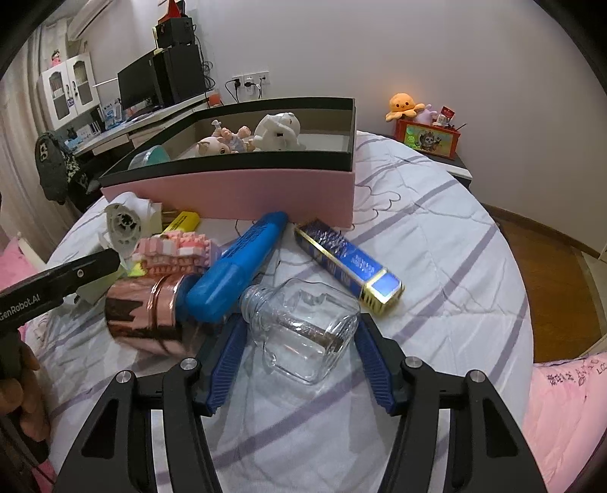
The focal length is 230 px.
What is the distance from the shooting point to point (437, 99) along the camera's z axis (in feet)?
2.853

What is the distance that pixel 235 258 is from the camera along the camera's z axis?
11.8 centimetres

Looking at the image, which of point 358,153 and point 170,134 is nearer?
point 358,153

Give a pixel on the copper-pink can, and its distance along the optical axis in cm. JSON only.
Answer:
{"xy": [148, 315], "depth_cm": 8.9}

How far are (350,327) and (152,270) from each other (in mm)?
107

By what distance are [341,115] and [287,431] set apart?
362 mm

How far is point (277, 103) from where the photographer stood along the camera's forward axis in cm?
30.1

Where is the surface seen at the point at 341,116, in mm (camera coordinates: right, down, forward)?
(62, -210, 293)

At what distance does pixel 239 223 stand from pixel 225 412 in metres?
0.138

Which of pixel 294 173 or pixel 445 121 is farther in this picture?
pixel 445 121

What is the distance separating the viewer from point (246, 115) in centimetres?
32.1

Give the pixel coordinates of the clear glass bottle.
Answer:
(304, 334)

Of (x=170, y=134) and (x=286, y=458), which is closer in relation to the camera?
(x=286, y=458)

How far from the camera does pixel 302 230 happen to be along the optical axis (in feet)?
0.503

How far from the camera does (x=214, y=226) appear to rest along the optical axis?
183 millimetres

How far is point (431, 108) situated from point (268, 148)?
1.090 meters

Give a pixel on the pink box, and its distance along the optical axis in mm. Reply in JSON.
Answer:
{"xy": [243, 190], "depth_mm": 163}

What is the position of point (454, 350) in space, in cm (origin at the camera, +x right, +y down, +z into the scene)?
(8.3, 4.8, 9.8)

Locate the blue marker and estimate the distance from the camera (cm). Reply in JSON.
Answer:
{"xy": [243, 266], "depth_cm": 11.6}

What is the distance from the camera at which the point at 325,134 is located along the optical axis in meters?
0.303

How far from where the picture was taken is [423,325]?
11.1 cm
